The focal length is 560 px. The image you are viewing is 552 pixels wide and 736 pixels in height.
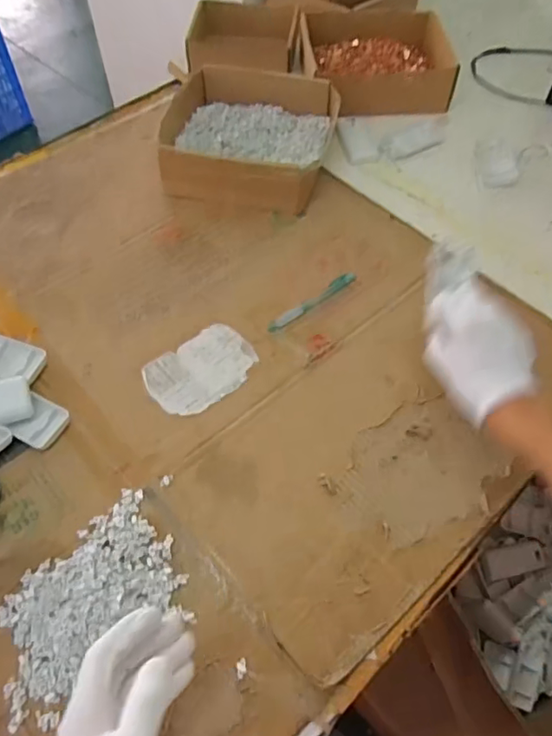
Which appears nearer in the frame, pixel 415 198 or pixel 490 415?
pixel 490 415

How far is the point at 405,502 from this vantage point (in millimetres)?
512

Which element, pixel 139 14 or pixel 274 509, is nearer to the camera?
pixel 274 509

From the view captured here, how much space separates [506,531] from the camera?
0.800 meters

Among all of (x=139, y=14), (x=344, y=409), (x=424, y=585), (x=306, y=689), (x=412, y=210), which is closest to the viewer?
(x=306, y=689)

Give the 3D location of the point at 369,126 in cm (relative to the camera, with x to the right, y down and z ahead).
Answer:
(13.1, -33.7, 79.4)

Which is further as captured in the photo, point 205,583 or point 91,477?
point 91,477

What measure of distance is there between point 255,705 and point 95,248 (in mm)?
530

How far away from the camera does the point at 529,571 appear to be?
0.779 m

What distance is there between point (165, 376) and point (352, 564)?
26.5cm

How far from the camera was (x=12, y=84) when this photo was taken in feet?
5.875

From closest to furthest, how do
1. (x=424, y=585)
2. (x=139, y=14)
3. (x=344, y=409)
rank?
(x=424, y=585) < (x=344, y=409) < (x=139, y=14)

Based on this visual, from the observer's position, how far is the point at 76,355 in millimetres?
593

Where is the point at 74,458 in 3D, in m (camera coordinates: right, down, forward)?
(-0.191, 0.087, 0.523)

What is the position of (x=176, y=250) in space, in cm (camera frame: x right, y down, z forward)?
(-12.3, -14.4, 68.8)

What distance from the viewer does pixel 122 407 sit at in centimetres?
56.0

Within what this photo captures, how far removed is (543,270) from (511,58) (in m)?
0.449

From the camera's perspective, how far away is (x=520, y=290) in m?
0.649

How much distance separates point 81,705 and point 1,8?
2620mm

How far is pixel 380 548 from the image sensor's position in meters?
0.486

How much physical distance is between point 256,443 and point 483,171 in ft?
1.618

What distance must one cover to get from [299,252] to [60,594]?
0.442 meters

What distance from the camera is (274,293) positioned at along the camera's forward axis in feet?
2.094
